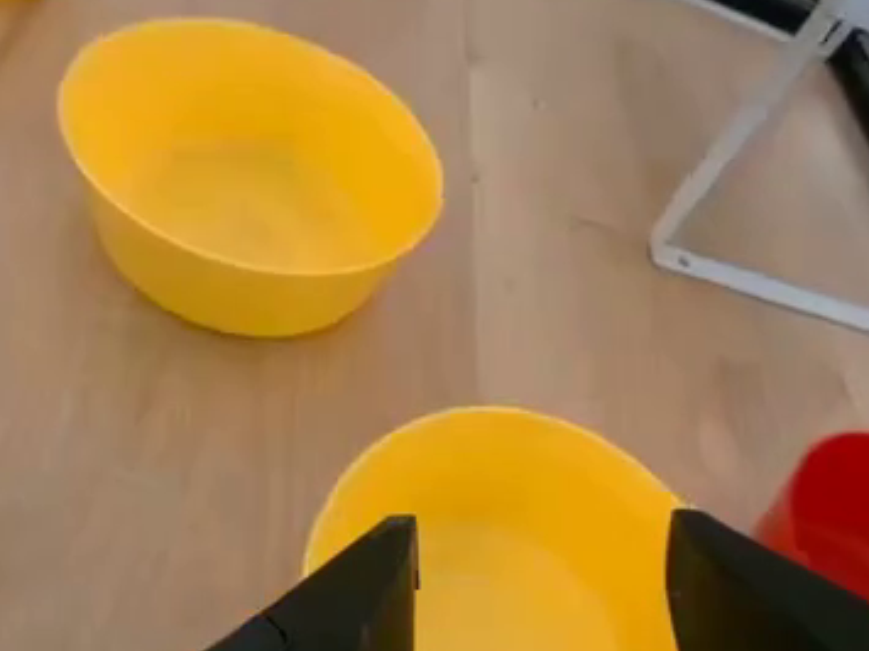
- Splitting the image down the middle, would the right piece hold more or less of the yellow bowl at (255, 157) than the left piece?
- less
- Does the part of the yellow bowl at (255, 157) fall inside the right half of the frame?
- no
